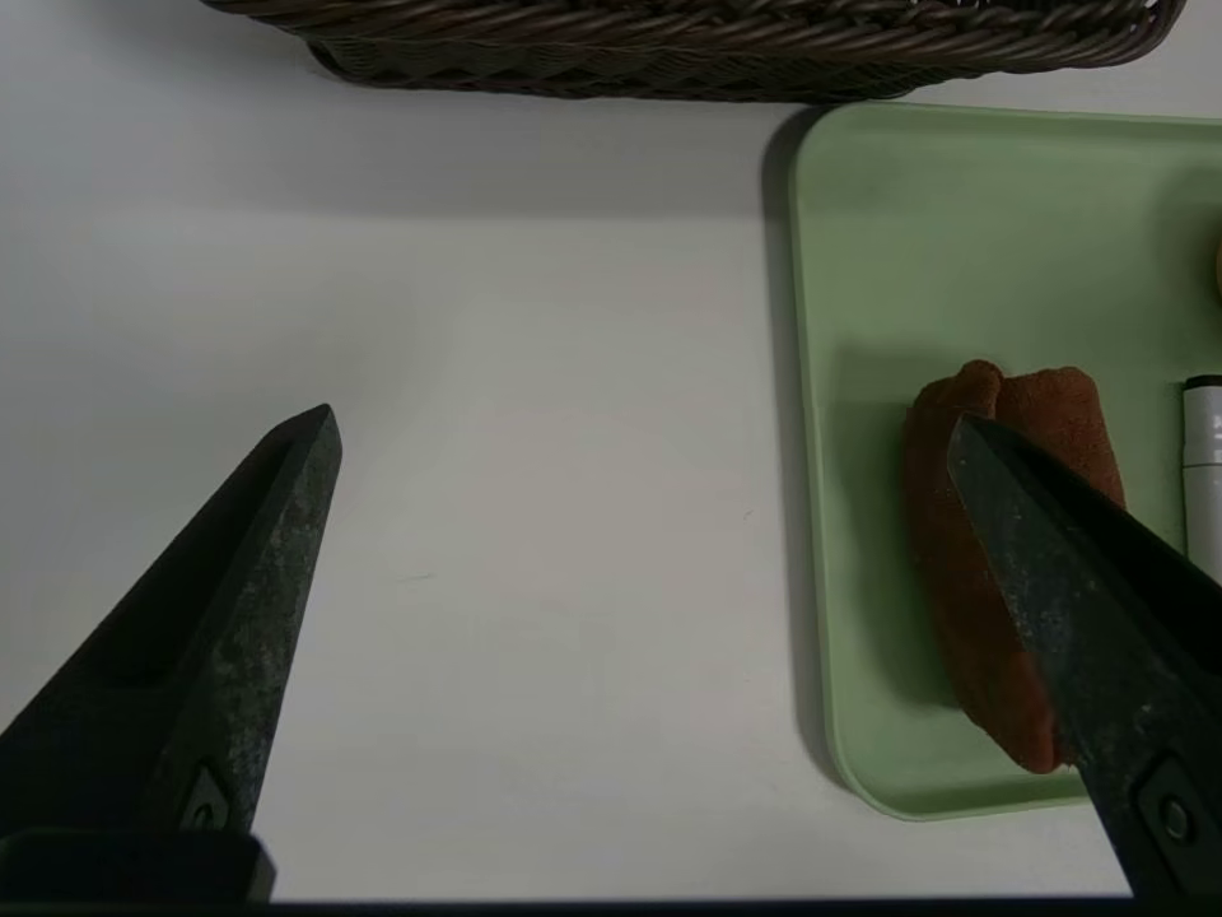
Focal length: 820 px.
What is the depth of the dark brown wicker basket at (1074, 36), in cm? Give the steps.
Real size ≈ 25.5 cm
Opposite edges: (313, 50), (1148, 50)
Size in pixels = 1148 − 313 = 835 px
Depth = focal length × real size ÷ size in pixels = 820 × 25.5 ÷ 835 = 25.0 cm
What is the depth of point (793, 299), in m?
0.315
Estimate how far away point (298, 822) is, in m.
0.266
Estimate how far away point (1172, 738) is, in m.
0.077
